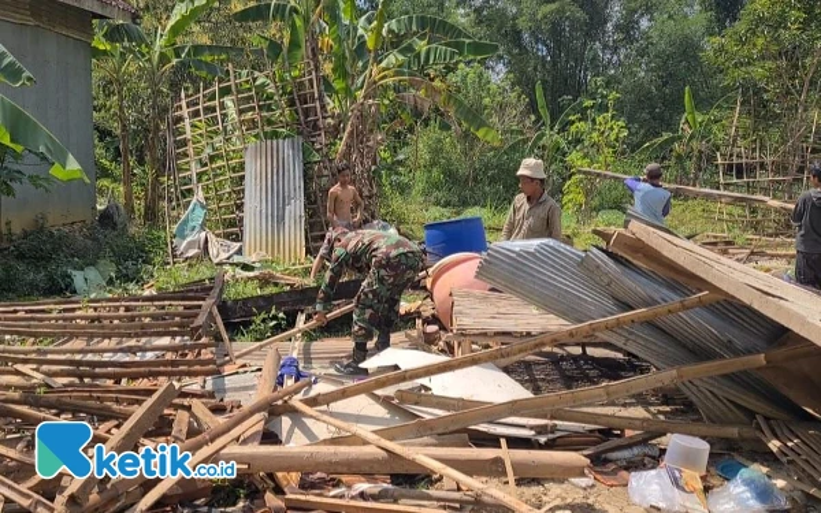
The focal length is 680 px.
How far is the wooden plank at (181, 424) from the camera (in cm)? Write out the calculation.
Endpoints: (184, 410), (176, 443)
Physical size ≈ 16.8 cm
Size in the image = √((184 − 176)² + (443 − 410)²) = 34 px
Depth = focal length × physical size / size in the image = 680 × 16.8 / 34 = 336.0 cm
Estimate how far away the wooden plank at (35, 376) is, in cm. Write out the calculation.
Endpoints: (14, 365), (61, 387)
Physical size ≈ 30.4 cm
Size in the image = √((61 − 14)² + (387 − 365)²) = 52 px
Depth = focal length × physical size / size in the image = 680 × 30.4 / 52 = 397.5 cm
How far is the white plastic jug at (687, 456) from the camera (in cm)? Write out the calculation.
Endpoints: (666, 447), (708, 458)
Physical size ≈ 22.2 cm
Size in the image = √((708 − 666)² + (458 − 447)²) = 43 px
Depth = focal length × physical size / size in the image = 680 × 22.2 / 43 = 351.1 cm
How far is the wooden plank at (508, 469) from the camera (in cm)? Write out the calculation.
Endpoints: (501, 437), (514, 494)
Physical size ≈ 27.4 cm
Size in the image = √((514 − 501)² + (494 − 437)²) = 58 px
Depth = focal length × physical size / size in the image = 680 × 27.4 / 58 = 321.2 cm
